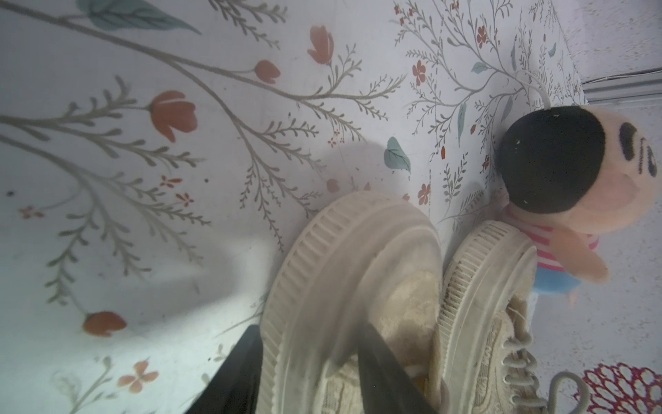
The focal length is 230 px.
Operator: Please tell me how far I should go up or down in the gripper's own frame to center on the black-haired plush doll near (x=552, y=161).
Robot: Up by 33 mm
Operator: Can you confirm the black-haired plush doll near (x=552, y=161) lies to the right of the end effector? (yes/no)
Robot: Yes
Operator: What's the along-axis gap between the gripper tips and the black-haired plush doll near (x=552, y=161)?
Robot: About 119 mm
